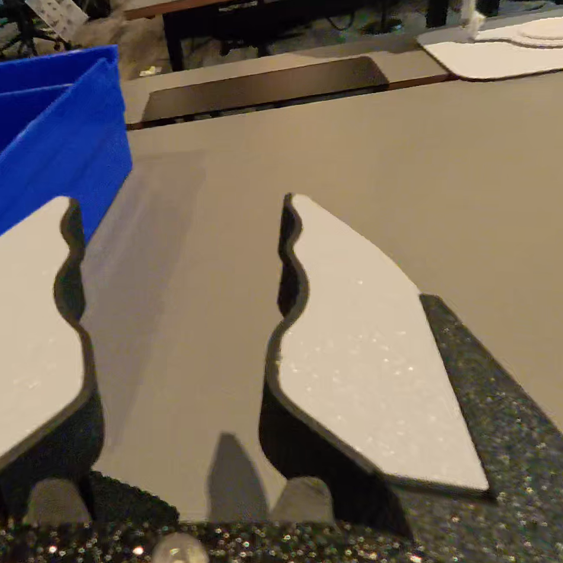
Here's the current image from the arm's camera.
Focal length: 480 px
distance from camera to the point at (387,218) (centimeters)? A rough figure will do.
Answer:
The camera is 32cm from the point at (387,218).
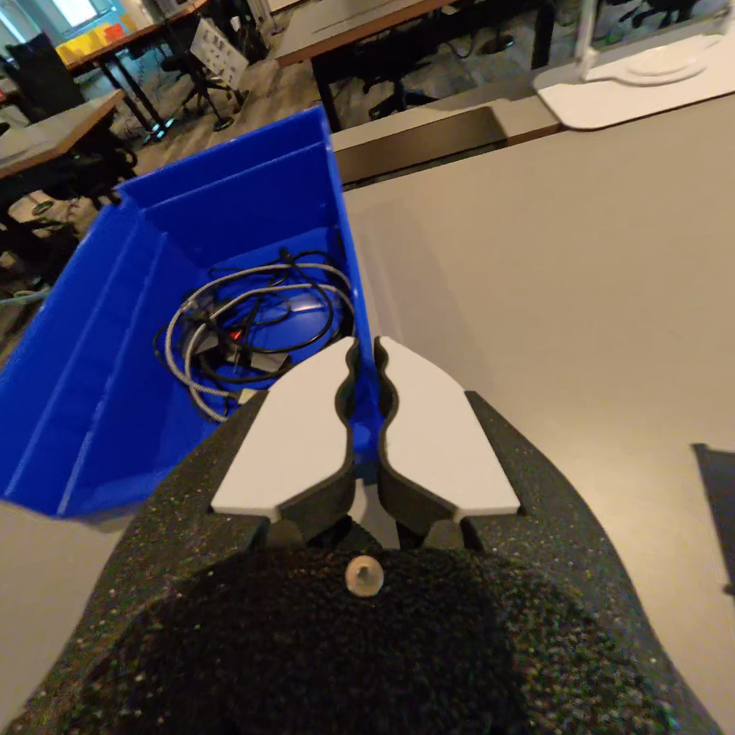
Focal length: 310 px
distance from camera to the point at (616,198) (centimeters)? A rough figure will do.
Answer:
The camera is 26cm from the point at (616,198).
